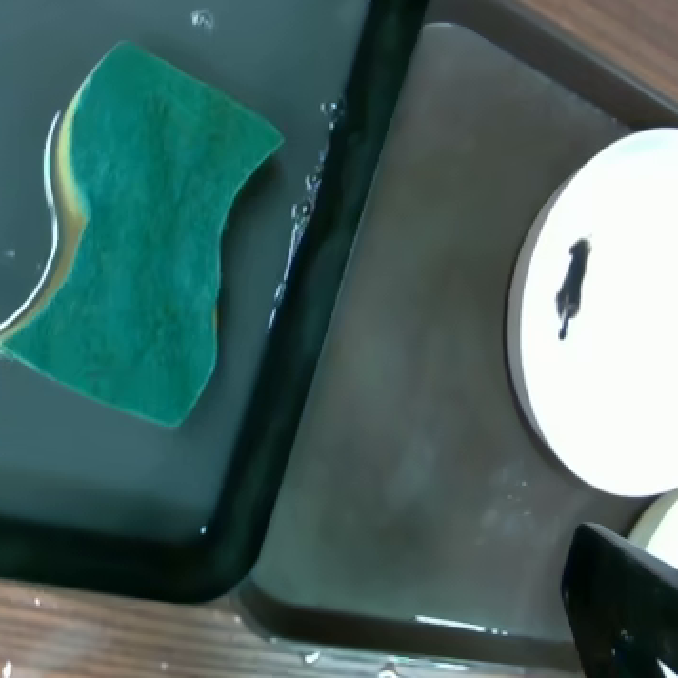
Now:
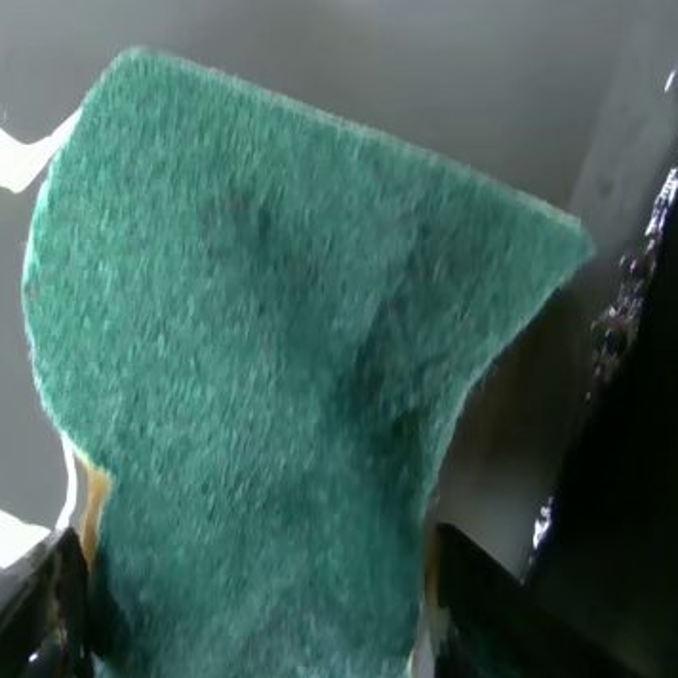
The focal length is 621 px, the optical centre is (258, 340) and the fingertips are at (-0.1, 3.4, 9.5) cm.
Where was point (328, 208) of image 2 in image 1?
[193, 111]
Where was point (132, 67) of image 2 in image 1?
[124, 48]
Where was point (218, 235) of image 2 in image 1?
[148, 110]
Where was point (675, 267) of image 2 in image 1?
[327, 180]
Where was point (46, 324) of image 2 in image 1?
[80, 131]
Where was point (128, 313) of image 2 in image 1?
[113, 131]
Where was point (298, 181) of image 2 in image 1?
[178, 97]
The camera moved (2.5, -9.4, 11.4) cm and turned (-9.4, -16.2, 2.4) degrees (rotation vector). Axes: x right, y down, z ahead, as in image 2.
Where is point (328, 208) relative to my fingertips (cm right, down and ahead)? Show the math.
Same point in image 1: (193, 111)
Lens distortion: small
Without the rotation = (193, 111) rotated by (9.4, 16.2, -2.4) degrees = (359, -17)
Shift in y = -17 − 208 = -225 px
Pixels from centre = -17 − 340 = -357 px
Depth = (focal length × move down − pixels from centre × move ahead) / shift = (621 × (-9.4) − (-357) × 11.4) / (-225) = (-5837.4 − (-4069.8)) / (-225) = -1767.6 / (-225) = 7.9 cm
Right of the camera = (x − centre x) × depth / focal length = (328 − 258) × 7.9 / 621 = 0.9 cm
Down from the camera = (y − centre y) × depth / focal length = (208 − 340) × 7.9 / 621 = -1.7 cm
From the fingertips = (right, down, depth) − fingertips = (0.9, -1.7, 7.9) − (-0.1, 3.4, 9.5) = (1.0, -5.1, -1.6) cm
Is that point where the fingertips would close? no
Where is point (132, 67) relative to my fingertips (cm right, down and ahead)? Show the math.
Same point in image 1: (124, 48)
Lens distortion: small
Without the rotation = (124, 48) rotated by (9.4, 16.2, -2.4) degrees = (283, -76)
Shift in x = 283 − 132 = 151 px
Pixels from centre = 283 − 258 = 25 px
Depth = (focal length × move right − pixels from centre × move ahead) / shift = (621 × 2.5 − 25 × 11.4) / 151 = (1552.5 − 285) / 151 = 1267.5 / 151 = 8.4 cm
Right of the camera = (x − centre x) × depth / focal length = (132 − 258) × 8.4 / 621 = -1.7 cm
Down from the camera = (y − centre y) × depth / focal length = (67 − 340) × 8.4 / 621 = -3.7 cm
From the fingertips = (right, down, depth) − fingertips = (-1.7, -3.7, 8.4) − (-0.1, 3.4, 9.5) = (-1.6, -7.1, -1.1) cm
Is that point where the fingertips would close? no
